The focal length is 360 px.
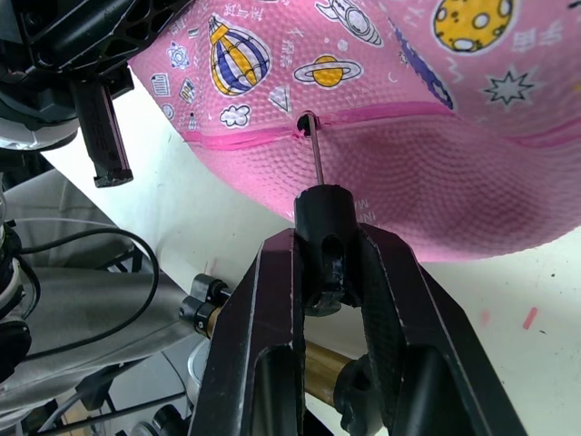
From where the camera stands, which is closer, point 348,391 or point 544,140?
point 544,140

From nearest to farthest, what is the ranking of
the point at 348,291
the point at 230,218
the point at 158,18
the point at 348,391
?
the point at 348,291 → the point at 158,18 → the point at 348,391 → the point at 230,218

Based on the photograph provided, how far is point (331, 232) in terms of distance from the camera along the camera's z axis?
89 millimetres

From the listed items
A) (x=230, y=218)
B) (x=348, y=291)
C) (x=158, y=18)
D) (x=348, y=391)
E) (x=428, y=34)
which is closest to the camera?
(x=428, y=34)

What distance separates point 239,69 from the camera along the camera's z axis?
4.41 inches

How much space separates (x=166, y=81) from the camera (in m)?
0.144

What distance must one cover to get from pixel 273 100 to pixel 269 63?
11 mm

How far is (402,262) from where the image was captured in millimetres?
73

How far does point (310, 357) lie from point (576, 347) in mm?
132

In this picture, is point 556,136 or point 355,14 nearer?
point 556,136

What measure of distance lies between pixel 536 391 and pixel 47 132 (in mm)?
246

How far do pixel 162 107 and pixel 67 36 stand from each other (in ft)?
0.152

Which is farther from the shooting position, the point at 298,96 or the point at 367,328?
the point at 298,96

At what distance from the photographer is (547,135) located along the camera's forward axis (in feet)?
0.211

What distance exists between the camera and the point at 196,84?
0.432 ft

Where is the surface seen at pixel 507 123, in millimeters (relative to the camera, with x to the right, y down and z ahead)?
(41, -17, 66)

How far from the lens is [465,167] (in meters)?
0.097

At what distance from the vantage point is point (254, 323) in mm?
63

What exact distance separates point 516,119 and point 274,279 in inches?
2.15

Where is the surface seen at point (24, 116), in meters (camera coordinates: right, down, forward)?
(-0.105, -0.039, 0.137)

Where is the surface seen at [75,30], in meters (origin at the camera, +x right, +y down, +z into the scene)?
(-0.067, -0.057, 0.108)

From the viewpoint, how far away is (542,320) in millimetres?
152

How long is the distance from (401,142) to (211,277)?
0.758 feet
